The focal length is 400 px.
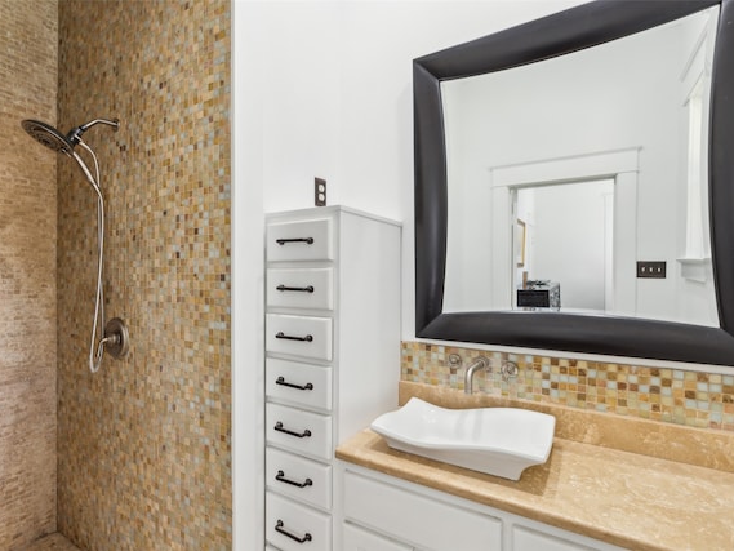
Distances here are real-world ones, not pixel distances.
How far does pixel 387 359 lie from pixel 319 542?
62 centimetres

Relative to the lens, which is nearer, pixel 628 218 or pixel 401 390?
pixel 628 218

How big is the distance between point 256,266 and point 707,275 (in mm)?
1321

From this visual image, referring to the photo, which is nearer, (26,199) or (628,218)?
(628,218)

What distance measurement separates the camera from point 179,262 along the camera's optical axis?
4.68 feet

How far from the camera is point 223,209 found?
1.29 m

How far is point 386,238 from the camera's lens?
1509 mm

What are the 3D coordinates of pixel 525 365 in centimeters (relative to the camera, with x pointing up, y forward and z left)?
(-30, 137, -53)

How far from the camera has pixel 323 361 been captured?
1267 mm

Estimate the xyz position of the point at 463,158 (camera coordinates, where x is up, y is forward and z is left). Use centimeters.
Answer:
(43, 148, -35)

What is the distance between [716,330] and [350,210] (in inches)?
42.0

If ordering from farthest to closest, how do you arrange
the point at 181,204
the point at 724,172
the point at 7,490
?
the point at 7,490, the point at 181,204, the point at 724,172

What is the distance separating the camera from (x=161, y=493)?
1.47 meters

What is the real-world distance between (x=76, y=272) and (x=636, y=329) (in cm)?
223

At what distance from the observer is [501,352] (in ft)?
4.64

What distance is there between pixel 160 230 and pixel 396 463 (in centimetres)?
116

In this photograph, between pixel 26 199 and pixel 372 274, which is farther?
pixel 26 199

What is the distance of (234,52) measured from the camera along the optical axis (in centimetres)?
125

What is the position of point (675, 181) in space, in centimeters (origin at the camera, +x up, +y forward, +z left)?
(27, 118, -88)

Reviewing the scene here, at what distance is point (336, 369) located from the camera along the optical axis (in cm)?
126

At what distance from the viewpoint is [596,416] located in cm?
126

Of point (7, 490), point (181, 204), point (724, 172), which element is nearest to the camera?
point (724, 172)

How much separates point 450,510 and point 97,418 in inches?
61.6
